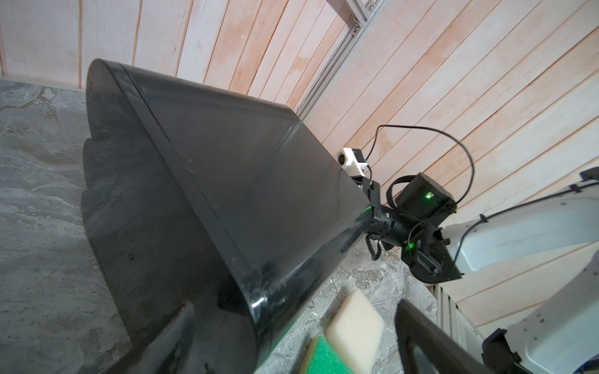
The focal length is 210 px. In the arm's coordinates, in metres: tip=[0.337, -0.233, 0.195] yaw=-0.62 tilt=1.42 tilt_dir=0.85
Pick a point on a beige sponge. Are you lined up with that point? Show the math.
Beige sponge: pixel (354, 331)
Going straight down, the gripper lands at: (280, 321)
Error right in the image ≈ 0.211 m
Error up in the image ≈ 0.087 m, after correcting for the viewing angle (in raw pixels, the point is below the landing spot)
Image right, in the arm's axes = (cos(yaw), sin(yaw)) = (cos(-0.62), sin(-0.62)) = (0.814, -0.581)
Image up, in the arm's axes = (-sin(yaw), cos(yaw)) = (0.581, 0.814)
Move = error right * image right + error up * image up = 0.211 * (0.814, -0.581) + 0.087 * (0.581, 0.814) = (0.222, -0.052) m
Target = tip + move = (0.337, -0.233) + (0.222, -0.052) = (0.559, -0.285) m
Length of the move = sqrt(0.222^2 + (-0.052)^2) = 0.228 m
Lined up (within 0.02 m)? 0.228 >= 0.02, so no
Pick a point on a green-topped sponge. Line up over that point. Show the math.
Green-topped sponge: pixel (323, 361)
Going straight down, the gripper lands at: (280, 321)
Error right in the image ≈ 0.151 m
Error up in the image ≈ 0.044 m, after correcting for the viewing angle (in raw pixels, the point is below the landing spot)
Image right, in the arm's axes = (cos(yaw), sin(yaw)) = (cos(-0.62), sin(-0.62)) = (0.814, -0.581)
Image up, in the arm's axes = (-sin(yaw), cos(yaw)) = (0.581, 0.814)
Move = error right * image right + error up * image up = 0.151 * (0.814, -0.581) + 0.044 * (0.581, 0.814) = (0.148, -0.052) m
Target = tip + move = (0.337, -0.233) + (0.148, -0.052) = (0.485, -0.285) m
Length of the move = sqrt(0.148^2 + (-0.052)^2) = 0.157 m
Lined up before moving (within 0.02 m)? 0.157 >= 0.02, so no
